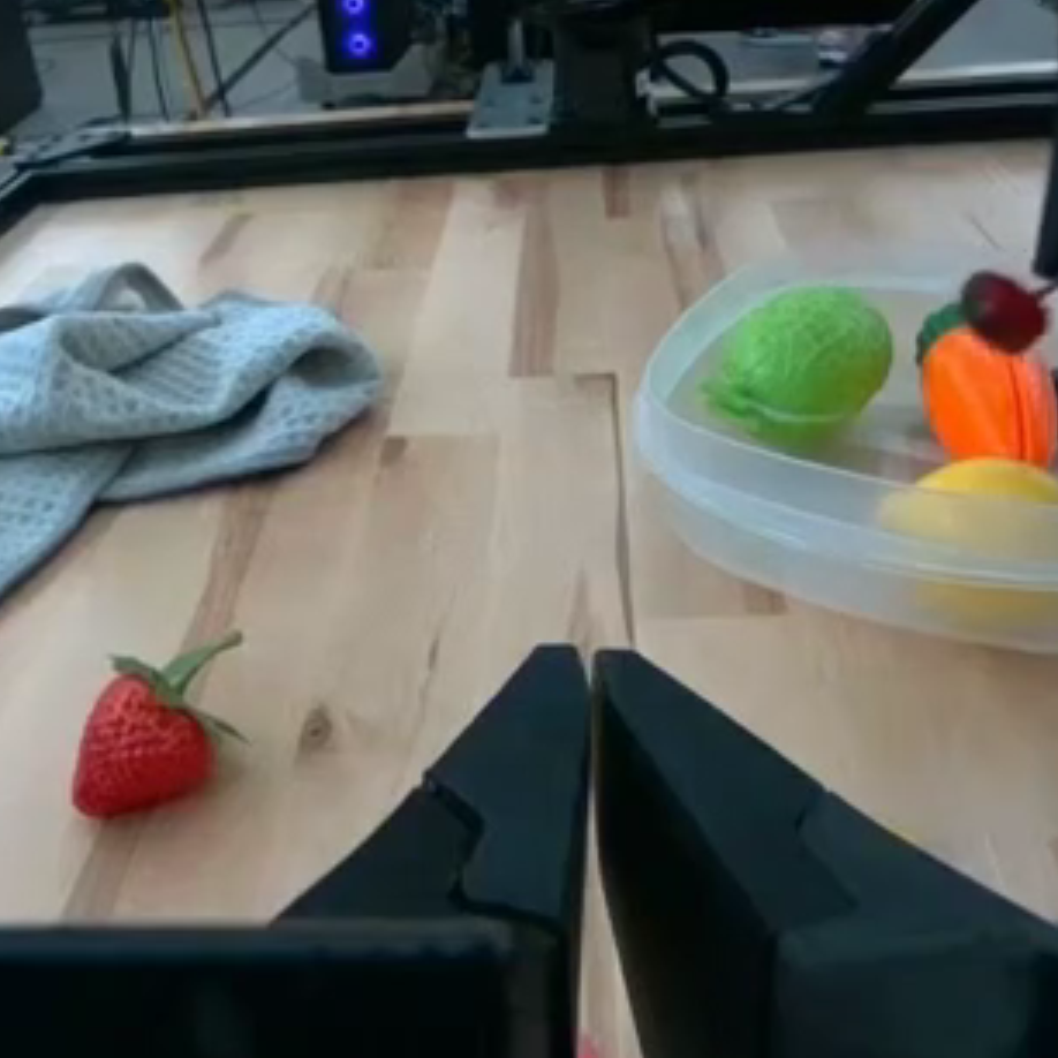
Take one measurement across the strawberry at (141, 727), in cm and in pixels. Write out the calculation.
True size ≈ 3.7 cm
Endpoints: (85, 729), (230, 724)
Apparent size = √((230 − 85)² + (729 − 724)²) = 145 px
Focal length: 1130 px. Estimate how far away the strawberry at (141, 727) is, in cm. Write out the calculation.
Depth = focal length × true size ÷ apparent size = 1130 × 3.7 ÷ 145 = 28.8 cm
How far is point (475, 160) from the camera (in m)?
0.68
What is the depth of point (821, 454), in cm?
37.2
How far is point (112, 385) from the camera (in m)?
0.41
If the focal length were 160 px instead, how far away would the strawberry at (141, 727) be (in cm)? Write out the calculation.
Depth = focal length × true size ÷ apparent size = 160 × 3.7 ÷ 145 = 4.1 cm
